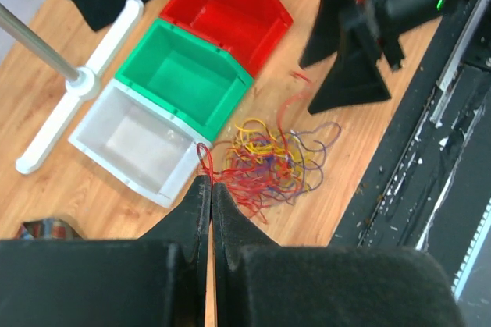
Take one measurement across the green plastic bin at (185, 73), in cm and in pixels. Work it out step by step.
Physical span: about 18.3 cm
Edge pixels: (138, 43), (235, 107)
Apparent span = sqrt((235 - 138)^2 + (107 - 43)^2) = 116 px
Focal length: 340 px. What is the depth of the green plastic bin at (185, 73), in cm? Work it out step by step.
Distance from the camera = focal length * physical span / apparent span = 340 * 18.3 / 116 = 53.6 cm
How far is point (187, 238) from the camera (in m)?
0.081
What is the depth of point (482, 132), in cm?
47.3
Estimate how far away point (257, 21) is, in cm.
58.6
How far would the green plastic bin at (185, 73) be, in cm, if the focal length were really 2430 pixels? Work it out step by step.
Distance from the camera = focal length * physical span / apparent span = 2430 * 18.3 / 116 = 383.4 cm
